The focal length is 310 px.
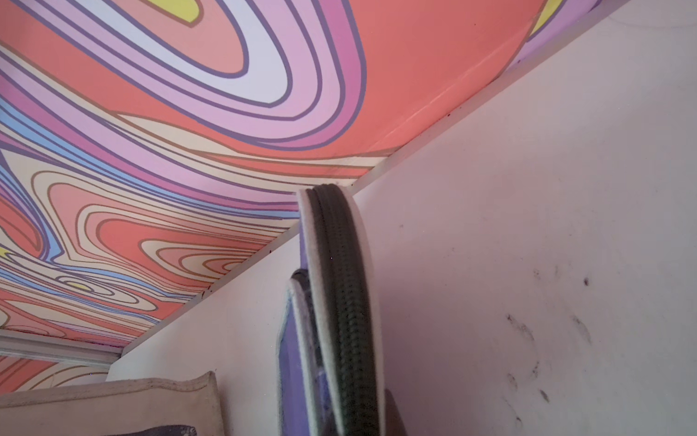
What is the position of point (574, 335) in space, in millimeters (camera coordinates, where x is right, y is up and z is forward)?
(107, -52, 142)

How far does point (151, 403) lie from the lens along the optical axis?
0.276 m

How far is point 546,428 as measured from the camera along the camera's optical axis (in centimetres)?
13.4

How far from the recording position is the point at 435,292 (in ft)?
0.671

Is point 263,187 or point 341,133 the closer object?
point 341,133

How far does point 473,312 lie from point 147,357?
58.0 cm

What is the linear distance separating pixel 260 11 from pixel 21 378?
0.805 m

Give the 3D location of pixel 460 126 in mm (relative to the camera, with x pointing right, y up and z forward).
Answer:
(90, 68, 250)

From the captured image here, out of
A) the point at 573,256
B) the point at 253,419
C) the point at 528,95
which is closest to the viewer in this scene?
the point at 573,256

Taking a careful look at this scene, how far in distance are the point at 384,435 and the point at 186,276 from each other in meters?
0.502

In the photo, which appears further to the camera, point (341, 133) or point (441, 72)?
point (341, 133)

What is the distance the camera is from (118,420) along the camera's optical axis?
0.252 metres

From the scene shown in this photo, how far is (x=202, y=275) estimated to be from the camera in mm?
497

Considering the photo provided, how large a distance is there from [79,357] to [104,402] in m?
0.572

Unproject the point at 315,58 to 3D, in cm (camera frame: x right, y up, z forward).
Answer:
(-2.6, 11.9, 25.6)

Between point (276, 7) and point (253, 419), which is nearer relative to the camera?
point (276, 7)

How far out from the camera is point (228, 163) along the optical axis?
0.333 m

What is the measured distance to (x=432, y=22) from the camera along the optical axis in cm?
23.6

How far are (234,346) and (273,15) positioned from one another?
1.023ft

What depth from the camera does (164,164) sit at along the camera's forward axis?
33.2cm

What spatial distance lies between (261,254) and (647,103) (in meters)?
0.409

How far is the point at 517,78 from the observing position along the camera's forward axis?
23.0 centimetres

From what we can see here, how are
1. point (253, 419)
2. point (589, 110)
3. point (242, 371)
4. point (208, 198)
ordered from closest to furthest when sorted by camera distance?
point (589, 110) < point (253, 419) < point (242, 371) < point (208, 198)
